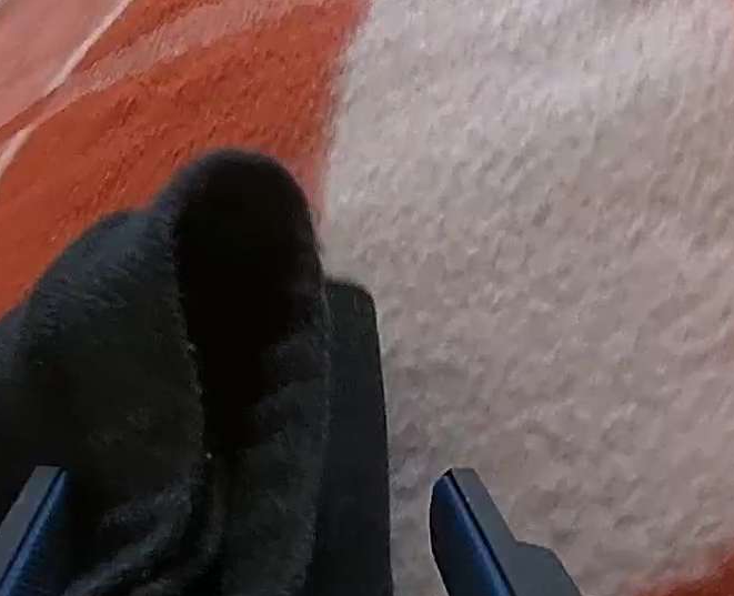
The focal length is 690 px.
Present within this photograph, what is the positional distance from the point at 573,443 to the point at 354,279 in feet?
0.262

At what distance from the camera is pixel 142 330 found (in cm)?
11.7

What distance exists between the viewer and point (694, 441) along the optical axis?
12.5 cm

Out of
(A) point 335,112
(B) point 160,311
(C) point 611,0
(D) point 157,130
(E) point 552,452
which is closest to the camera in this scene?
(B) point 160,311

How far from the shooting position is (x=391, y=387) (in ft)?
0.553

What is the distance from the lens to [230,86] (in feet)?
0.905

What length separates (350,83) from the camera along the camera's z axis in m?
0.234

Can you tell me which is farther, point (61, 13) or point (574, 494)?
point (61, 13)

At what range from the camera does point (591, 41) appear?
18.7 centimetres

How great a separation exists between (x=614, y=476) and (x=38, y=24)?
532 millimetres

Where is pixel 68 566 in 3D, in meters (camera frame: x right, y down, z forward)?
(-0.052, 0.048, 0.106)

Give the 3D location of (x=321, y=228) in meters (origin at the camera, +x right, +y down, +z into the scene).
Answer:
(-0.014, -0.021, 0.207)

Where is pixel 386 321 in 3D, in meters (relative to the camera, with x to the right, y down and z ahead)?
(0.005, 0.006, 0.179)

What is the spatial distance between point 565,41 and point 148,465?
0.546 ft

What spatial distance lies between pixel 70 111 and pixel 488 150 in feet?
0.895

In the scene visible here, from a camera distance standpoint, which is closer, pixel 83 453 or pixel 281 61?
pixel 83 453

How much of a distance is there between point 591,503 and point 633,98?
0.105 m

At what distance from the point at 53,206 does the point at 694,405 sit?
29.8 centimetres

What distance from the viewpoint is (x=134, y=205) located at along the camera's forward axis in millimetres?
271

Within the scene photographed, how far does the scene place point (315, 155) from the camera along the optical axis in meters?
0.225

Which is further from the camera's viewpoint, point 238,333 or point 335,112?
point 335,112

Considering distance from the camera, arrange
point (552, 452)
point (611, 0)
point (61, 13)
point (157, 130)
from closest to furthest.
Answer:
point (552, 452) < point (611, 0) < point (157, 130) < point (61, 13)

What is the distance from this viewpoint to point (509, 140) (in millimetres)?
185
